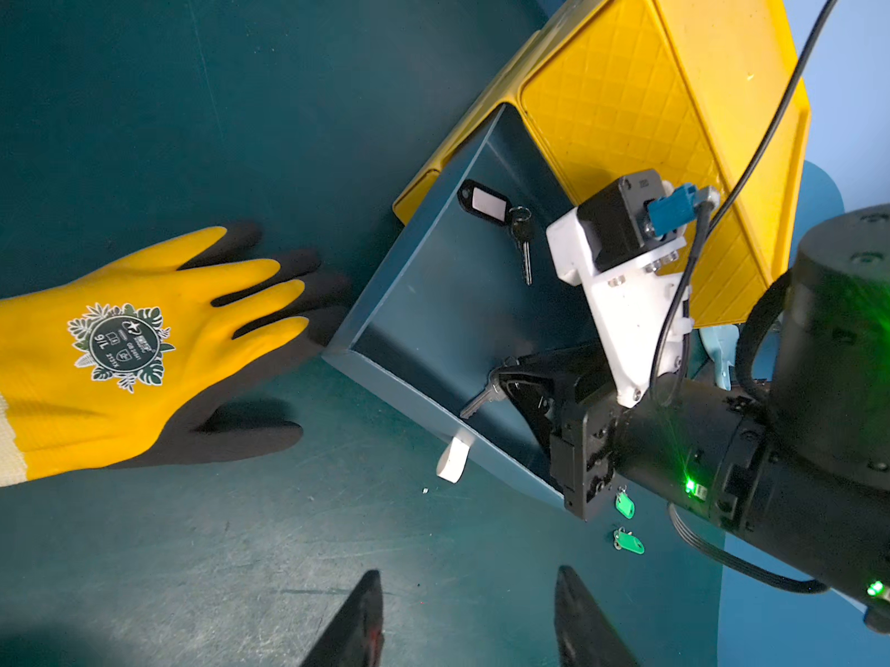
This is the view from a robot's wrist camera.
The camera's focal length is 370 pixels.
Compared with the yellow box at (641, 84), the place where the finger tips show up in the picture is lower.
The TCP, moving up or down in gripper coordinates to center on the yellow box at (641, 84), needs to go 11.4 cm up.
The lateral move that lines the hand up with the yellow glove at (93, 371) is 18.3 cm left.
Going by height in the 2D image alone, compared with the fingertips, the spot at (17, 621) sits lower.
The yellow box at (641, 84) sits 19.4 cm from the gripper's fingertips.
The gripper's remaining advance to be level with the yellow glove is 9.6 cm.
